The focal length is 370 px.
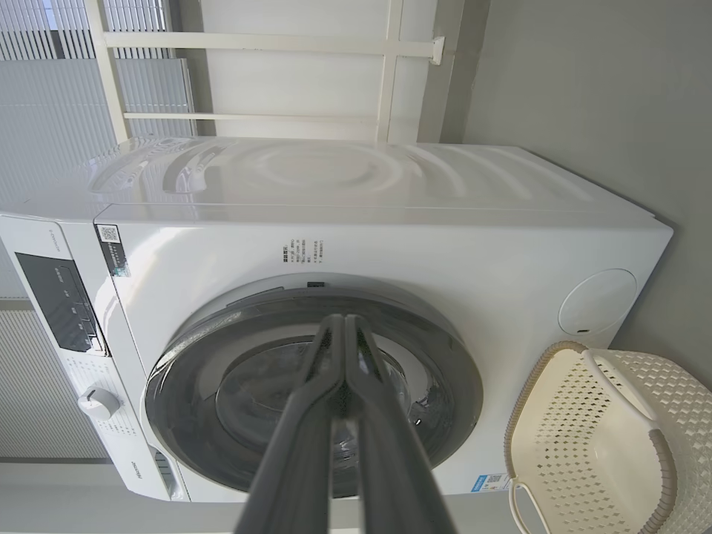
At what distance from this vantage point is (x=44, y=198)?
15.17 inches

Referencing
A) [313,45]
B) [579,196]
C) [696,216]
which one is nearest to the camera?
[696,216]

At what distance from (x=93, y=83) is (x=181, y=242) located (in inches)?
37.47

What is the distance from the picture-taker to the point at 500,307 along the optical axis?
1.513ft

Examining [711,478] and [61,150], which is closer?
[711,478]

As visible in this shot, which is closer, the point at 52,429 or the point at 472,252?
the point at 472,252

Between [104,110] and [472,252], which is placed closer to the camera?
[472,252]

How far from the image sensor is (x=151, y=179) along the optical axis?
0.46 m

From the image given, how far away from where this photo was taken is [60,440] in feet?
5.67

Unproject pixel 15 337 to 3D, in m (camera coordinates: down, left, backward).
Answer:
(0.293, 1.414, -1.381)

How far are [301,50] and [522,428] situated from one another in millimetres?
988

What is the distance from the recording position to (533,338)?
0.50 m

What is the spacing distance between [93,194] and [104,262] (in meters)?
0.09

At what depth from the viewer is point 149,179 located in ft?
1.50

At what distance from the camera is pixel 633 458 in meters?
0.53

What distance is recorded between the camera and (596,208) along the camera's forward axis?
1.512ft

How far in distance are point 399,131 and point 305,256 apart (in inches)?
33.38

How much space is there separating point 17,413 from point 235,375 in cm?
195.6

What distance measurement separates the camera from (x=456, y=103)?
942 millimetres

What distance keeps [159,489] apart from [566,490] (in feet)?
2.23

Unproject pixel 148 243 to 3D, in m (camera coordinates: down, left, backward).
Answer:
(-0.025, 0.220, -0.371)

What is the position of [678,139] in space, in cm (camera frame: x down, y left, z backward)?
(-15.2, -38.4, -43.9)

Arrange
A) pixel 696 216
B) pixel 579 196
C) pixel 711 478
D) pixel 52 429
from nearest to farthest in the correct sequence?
pixel 711 478 < pixel 696 216 < pixel 579 196 < pixel 52 429
